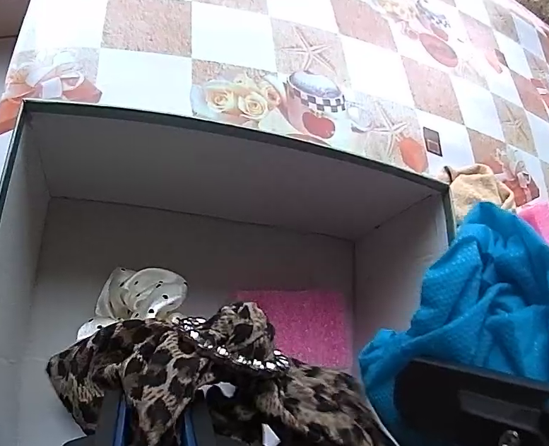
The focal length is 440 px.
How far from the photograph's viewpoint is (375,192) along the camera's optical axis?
0.223 m

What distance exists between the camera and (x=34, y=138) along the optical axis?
0.546ft

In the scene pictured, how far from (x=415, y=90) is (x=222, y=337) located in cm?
34.4

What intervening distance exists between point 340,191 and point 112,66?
0.175m

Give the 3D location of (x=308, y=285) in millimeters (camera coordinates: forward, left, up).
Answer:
(268, -21, -38)

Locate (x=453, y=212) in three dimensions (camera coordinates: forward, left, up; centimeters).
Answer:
(20.8, -9.1, 0.8)

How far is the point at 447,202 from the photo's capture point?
0.692ft

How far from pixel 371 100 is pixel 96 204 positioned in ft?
0.771

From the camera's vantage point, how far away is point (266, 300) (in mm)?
236

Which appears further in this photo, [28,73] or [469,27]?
[469,27]

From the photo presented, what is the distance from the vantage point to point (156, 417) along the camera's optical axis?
90mm

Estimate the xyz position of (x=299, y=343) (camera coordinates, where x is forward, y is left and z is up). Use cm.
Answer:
(23.3, -1.5, -6.5)

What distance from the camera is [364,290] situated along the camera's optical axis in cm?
27.1

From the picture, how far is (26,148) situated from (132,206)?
0.304 feet

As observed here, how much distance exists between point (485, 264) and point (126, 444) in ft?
0.333

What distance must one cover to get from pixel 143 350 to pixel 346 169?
131 millimetres

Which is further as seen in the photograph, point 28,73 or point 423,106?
point 423,106

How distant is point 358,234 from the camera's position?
280 millimetres

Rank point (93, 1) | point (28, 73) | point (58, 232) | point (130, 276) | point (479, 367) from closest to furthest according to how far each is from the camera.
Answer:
point (479, 367)
point (130, 276)
point (58, 232)
point (28, 73)
point (93, 1)

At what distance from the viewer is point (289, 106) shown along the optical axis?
314mm

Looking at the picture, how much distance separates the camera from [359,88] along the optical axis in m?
0.348

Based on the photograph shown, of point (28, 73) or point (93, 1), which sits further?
point (93, 1)

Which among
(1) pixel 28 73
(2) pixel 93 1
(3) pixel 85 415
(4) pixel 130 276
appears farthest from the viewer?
(2) pixel 93 1
